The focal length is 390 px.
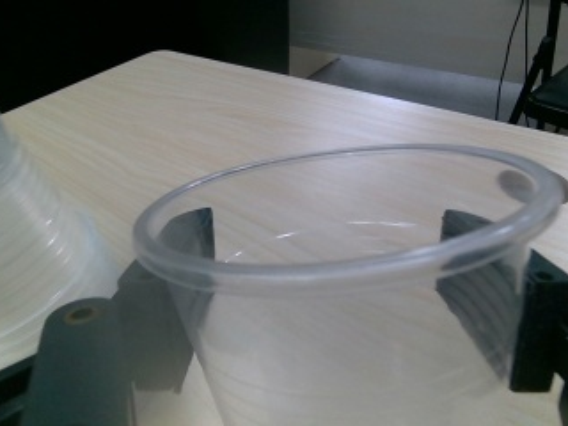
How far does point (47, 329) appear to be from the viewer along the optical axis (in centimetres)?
6.5

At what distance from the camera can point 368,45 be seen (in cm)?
168.0

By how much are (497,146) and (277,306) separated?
33.2cm

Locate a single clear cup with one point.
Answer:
(354, 293)

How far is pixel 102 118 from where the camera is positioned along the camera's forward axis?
0.438m

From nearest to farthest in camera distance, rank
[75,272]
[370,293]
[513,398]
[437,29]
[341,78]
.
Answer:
[370,293]
[75,272]
[513,398]
[437,29]
[341,78]

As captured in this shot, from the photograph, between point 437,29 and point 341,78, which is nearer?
point 437,29

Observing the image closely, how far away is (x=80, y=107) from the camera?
0.465 meters

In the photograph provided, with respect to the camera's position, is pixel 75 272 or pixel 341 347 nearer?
pixel 341 347

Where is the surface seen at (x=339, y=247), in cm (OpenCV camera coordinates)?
(2.4, 1.5, 16.2)

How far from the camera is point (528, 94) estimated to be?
868mm

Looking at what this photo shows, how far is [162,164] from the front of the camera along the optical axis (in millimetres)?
352

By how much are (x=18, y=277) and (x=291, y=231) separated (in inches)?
3.74

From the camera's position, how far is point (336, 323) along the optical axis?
0.062 metres

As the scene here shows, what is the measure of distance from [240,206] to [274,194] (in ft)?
0.055

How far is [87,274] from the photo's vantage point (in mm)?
145

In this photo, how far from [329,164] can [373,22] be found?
1679 millimetres

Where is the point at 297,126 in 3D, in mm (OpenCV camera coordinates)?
(14, -85, 383)
